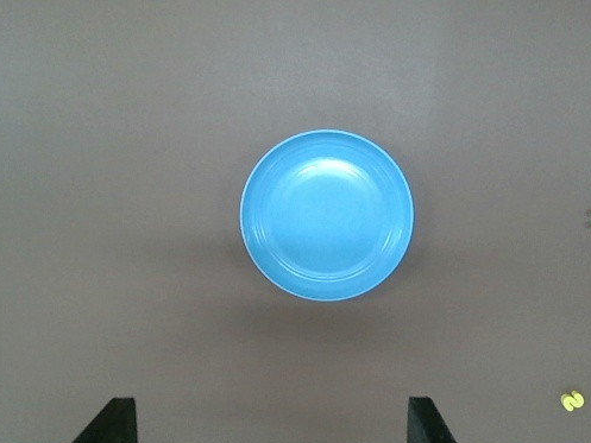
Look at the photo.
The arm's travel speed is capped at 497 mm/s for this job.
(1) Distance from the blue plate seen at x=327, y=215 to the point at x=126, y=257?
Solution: ~25.3 centimetres
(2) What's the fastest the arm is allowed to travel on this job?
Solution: The arm may travel at up to 497 mm/s.
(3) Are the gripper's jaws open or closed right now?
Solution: They're wide open.
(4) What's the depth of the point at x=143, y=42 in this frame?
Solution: Close to 53.3 centimetres.
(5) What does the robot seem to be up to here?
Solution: It isn't certain from one photo, but the open gripper may be approaching the round blue dish, perhaps to pick it up or put something in it.
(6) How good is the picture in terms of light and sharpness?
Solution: The light is fairly even and a bit dim, with soft shadows and a glare spot, and the image is reasonably clear.
